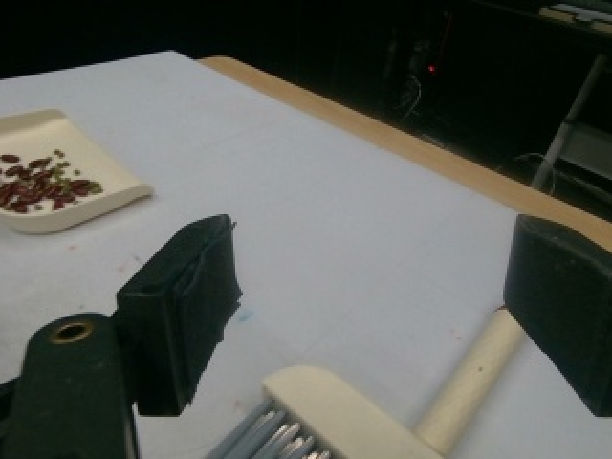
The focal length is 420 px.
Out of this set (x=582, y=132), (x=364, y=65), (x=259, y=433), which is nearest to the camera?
(x=259, y=433)

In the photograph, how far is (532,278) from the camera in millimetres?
86

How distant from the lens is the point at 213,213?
35.2 cm

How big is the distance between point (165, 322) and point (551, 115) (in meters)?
1.694

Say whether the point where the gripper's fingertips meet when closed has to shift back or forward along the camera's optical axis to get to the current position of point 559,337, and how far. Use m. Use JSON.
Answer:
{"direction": "back", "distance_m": 0.033}

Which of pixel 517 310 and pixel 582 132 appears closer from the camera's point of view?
pixel 517 310

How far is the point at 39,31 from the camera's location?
40.26 inches

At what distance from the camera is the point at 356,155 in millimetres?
450

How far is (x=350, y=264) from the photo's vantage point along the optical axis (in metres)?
0.315

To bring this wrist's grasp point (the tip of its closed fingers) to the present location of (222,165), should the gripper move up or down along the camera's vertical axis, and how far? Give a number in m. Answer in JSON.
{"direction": "up", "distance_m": 0.071}

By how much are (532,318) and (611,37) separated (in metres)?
1.084

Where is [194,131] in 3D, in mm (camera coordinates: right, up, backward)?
(-120, 107, -460)

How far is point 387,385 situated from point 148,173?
28.1cm

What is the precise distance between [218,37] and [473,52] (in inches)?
40.15

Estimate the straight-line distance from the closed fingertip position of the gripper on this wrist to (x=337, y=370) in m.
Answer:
0.152

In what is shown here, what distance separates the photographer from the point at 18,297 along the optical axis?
268 millimetres

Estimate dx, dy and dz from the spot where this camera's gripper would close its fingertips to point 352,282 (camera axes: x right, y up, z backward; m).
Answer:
(0.017, -0.030, -0.189)

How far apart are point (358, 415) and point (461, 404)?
0.066 meters

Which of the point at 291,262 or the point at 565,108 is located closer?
the point at 291,262

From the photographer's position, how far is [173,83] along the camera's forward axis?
1.826 ft

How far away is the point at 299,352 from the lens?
25.1cm

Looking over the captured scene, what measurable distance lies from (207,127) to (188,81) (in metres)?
0.135

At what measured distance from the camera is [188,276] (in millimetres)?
75

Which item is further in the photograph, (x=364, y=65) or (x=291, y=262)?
(x=364, y=65)

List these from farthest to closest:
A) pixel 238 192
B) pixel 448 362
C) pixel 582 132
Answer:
1. pixel 582 132
2. pixel 238 192
3. pixel 448 362

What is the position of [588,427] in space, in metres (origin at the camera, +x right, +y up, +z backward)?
(0.163, -0.115, -0.226)

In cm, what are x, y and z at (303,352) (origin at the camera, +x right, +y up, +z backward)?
(-0.1, -7.5, -25.1)
